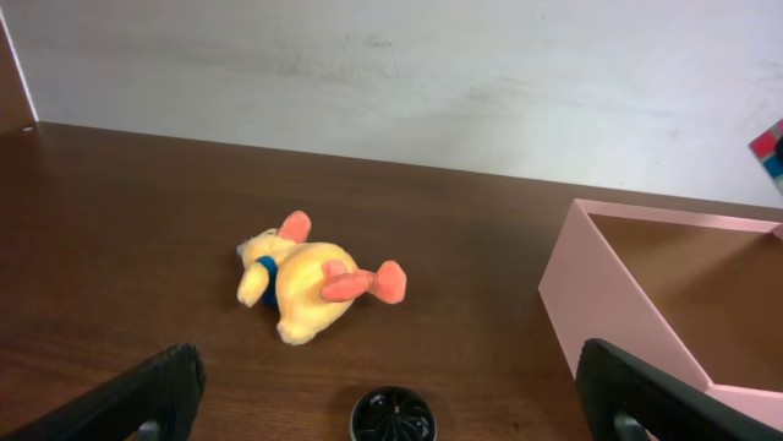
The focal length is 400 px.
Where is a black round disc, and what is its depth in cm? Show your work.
Location: (393, 417)
Endpoints: (352, 413), (431, 413)
Size in pixels = 431 - 352 = 79 px
Actual size: about 4.8 cm
Depth = focal length * actual size / size in pixels = 400 * 4.8 / 79 = 24.3 cm
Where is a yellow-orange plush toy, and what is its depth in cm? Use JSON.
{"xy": [306, 279], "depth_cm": 29.4}
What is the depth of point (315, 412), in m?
0.259
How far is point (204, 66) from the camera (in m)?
0.559
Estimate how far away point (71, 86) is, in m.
0.580
